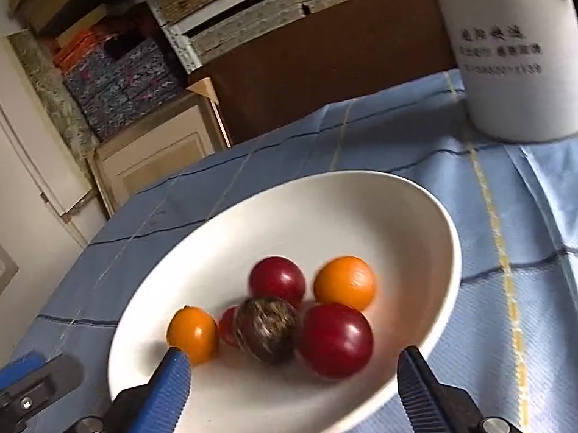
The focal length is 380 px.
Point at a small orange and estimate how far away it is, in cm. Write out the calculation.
Position in the image: (348, 282)
Opposite edges: (316, 274), (375, 287)
Apparent span = √((375 - 316)² + (287 - 274)²) = 60 px
Real span ≈ 3.5 cm
Distance from the camera = focal length · real span / apparent span = 380 · 3.5 / 60 = 22.2 cm
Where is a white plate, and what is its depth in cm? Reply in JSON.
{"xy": [247, 411], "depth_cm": 20.3}
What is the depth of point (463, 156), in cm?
32.2
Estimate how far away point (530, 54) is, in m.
0.24
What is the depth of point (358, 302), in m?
0.21
